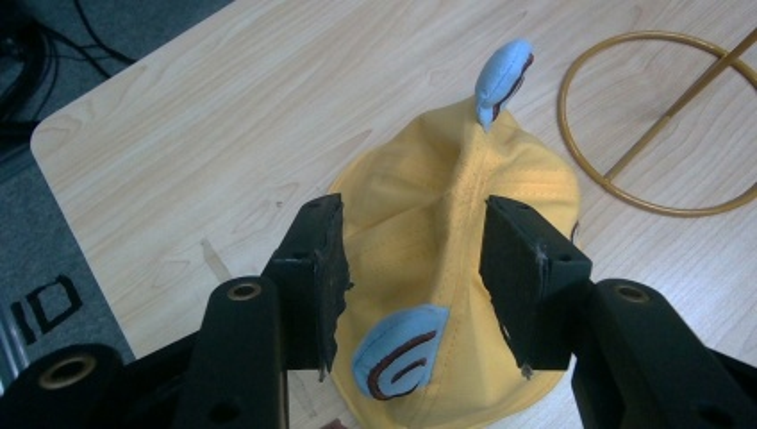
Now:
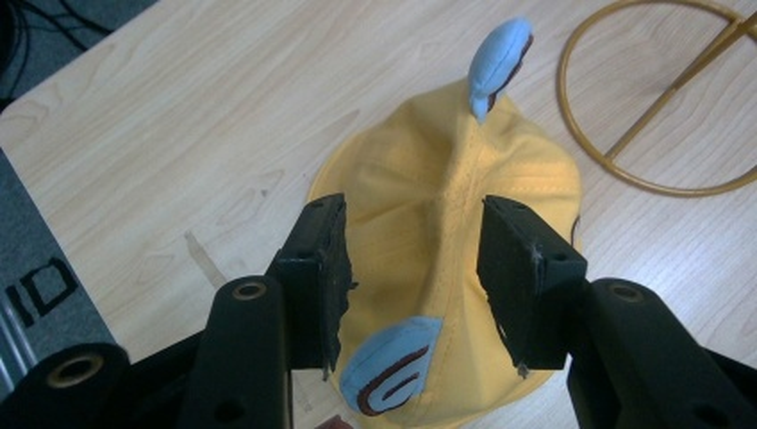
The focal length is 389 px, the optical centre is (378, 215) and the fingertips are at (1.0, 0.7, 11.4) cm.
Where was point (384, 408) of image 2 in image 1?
[393, 393]
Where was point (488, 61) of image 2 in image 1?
[493, 75]
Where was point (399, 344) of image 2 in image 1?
[408, 325]
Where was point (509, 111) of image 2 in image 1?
[512, 126]
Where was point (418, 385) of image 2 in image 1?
[425, 374]
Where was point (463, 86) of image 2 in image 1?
[470, 101]
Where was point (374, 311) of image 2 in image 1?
[383, 308]
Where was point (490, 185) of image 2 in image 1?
[493, 187]
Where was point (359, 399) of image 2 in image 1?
[369, 380]
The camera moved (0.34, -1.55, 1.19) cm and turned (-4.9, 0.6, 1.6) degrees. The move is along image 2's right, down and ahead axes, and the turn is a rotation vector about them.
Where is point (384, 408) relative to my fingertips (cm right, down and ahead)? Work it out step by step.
In image 1: (393, 393)
Lens distortion: small
Without the rotation = (393, 393) rotated by (4.9, -0.6, -1.6) degrees = (393, 354)
Parallax in y = 354 - 408 = -54 px
Pixels from centre = 354 - 215 = 139 px
Depth = (focal length × move down - pixels from centre × move ahead) / parallax = (389 × (-1.55) - 139 × 1.19) / (-54) = (-602.95 - 165.41) / (-54) = -768.36 / (-54) = 14.2 cm
Right of the camera = (x - centre x) × depth / focal length = (384 - 378) × 14.2 / 389 = 0.2 cm
Down from the camera = (y - centre y) × depth / focal length = (408 - 215) × 14.2 / 389 = 7.0 cm
From the fingertips = (right, down, depth) - fingertips = (0.2, 7.0, 14.2) - (1.0, 0.7, 11.4) = (-0.8, 6.3, 2.8) cm
Between the fingers? no
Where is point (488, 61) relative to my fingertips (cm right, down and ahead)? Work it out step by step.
In image 1: (493, 75)
Lens distortion: small
Without the rotation = (493, 75) rotated by (4.9, -0.6, -1.6) degrees = (488, 33)
Parallax in y = 33 - 61 = -28 px
Pixels from centre = 33 - 215 = -182 px
Depth = (focal length × move down - pixels from centre × move ahead) / parallax = (389 × (-1.55) - (-182) × 1.19) / (-28) = (-602.95 - (-216.58)) / (-28) = -386.37 / (-28) = 13.8 cm
Right of the camera = (x - centre x) × depth / focal length = (488 - 378) × 13.8 / 389 = 3.9 cm
Down from the camera = (y - centre y) × depth / focal length = (61 - 215) × 13.8 / 389 = -5.5 cm
From the fingertips = (right, down, depth) - fingertips = (3.9, -5.5, 13.8) - (1.0, 0.7, 11.4) = (2.9, -6.2, 2.4) cm
Between the fingers? no
